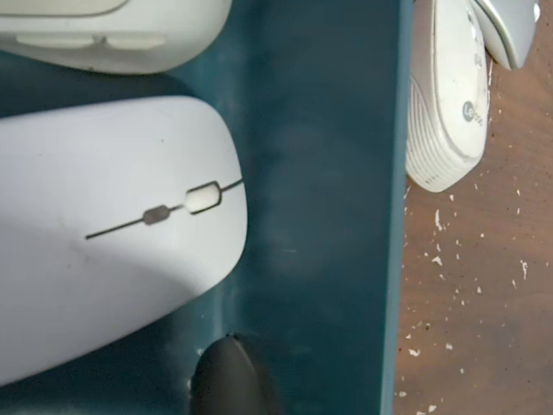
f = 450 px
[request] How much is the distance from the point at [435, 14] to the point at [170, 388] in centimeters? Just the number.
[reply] 19.2
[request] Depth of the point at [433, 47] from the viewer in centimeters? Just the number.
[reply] 21.9
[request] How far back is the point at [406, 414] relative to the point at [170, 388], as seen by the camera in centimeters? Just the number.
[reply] 10.9
